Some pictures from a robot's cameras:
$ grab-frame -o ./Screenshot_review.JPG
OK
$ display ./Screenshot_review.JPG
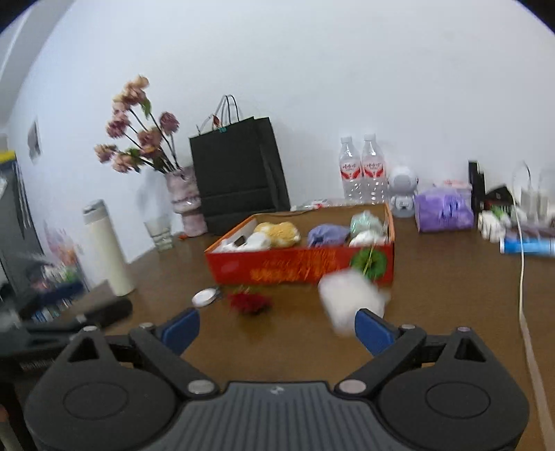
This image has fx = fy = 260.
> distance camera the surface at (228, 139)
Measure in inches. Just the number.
26.7
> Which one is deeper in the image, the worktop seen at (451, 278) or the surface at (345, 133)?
surface at (345, 133)
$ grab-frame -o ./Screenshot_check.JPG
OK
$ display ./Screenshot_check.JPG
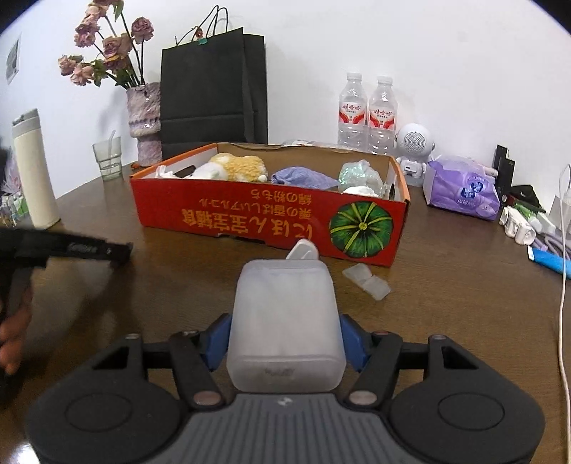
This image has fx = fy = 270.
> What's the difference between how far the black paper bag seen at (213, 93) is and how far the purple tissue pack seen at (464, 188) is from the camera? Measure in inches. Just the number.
5.0
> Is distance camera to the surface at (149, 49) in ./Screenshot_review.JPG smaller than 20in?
No.
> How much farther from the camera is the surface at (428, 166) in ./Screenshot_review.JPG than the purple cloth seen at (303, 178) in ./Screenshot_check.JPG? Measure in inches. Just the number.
10.0
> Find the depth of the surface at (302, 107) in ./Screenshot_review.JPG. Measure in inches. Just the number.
26.3
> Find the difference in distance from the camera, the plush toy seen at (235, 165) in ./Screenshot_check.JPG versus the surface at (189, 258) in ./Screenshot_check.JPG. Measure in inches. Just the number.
5.4
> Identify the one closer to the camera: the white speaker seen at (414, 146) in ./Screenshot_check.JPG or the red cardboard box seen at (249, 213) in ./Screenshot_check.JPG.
red cardboard box
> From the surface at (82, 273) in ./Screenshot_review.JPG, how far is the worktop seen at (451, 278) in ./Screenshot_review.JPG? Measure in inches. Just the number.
87.9
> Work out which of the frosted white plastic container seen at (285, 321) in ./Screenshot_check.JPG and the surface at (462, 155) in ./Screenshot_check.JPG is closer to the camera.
frosted white plastic container seen at (285, 321) in ./Screenshot_check.JPG
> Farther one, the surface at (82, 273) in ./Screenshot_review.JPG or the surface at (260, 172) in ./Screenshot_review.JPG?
surface at (82, 273) in ./Screenshot_review.JPG
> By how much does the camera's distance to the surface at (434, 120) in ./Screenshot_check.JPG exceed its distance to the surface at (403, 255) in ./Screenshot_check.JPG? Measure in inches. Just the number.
7.7
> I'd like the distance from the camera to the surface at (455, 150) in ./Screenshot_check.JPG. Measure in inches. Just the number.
19.1
